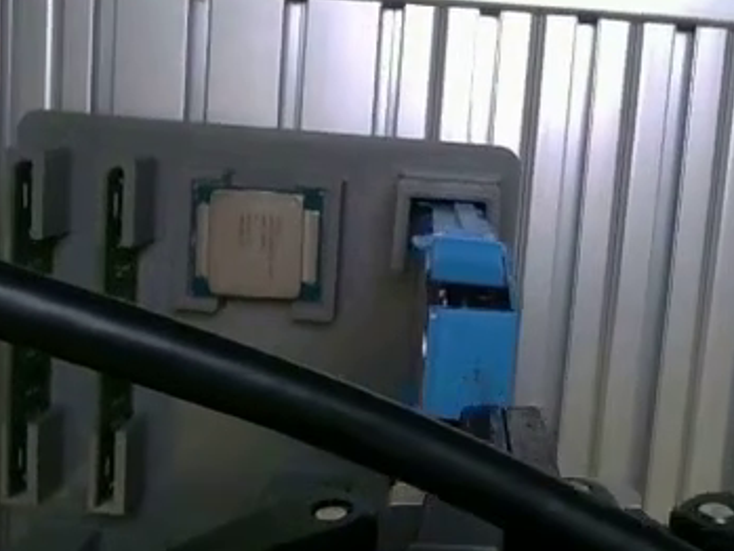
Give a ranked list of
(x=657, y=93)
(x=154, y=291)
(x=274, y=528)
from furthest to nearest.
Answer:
(x=154, y=291), (x=657, y=93), (x=274, y=528)

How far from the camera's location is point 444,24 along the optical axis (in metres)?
0.330

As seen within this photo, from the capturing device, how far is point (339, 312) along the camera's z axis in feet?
1.122

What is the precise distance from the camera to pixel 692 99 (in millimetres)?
325

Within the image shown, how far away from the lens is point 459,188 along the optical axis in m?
0.308

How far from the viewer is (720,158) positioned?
1.080ft

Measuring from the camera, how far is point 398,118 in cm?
33.6

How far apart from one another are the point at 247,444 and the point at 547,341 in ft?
0.439

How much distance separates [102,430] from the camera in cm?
34.0

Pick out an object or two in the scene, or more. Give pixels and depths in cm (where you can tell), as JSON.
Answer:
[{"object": "disk", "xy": [461, 316], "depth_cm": 18.4}, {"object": "holder", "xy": [377, 320], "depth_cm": 34.2}, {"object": "black cable", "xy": [190, 354]}]

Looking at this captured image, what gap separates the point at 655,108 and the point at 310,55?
14.3cm

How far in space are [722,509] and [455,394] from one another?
0.084 metres

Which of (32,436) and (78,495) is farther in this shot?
(78,495)

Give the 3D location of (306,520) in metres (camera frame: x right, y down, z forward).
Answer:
(-0.007, 0.030, 0.104)

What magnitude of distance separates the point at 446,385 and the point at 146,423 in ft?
0.683

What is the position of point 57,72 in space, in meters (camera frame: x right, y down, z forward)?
(-0.127, -0.084, 0.348)

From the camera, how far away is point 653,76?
325mm

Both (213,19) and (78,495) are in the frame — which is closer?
(213,19)
